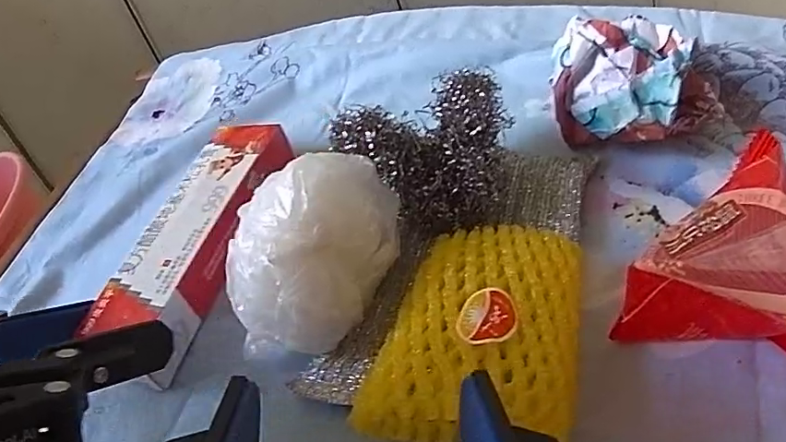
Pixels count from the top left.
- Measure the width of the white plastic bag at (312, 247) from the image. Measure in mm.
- About 56 millimeters.
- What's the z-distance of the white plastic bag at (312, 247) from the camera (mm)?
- About 162 millimeters.
